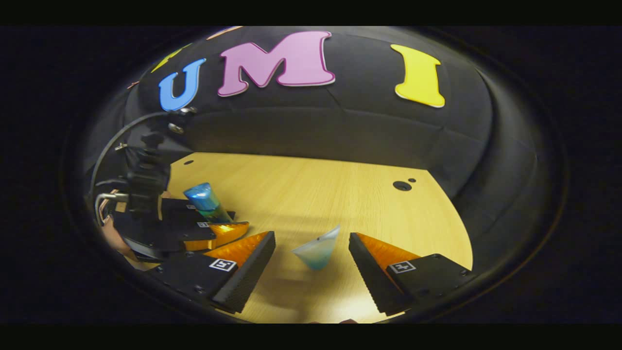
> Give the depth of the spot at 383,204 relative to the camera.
Approx. 0.288 metres
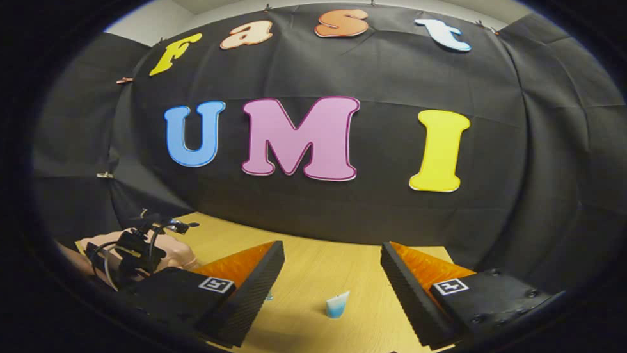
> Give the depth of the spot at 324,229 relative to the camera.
Approx. 0.639 metres
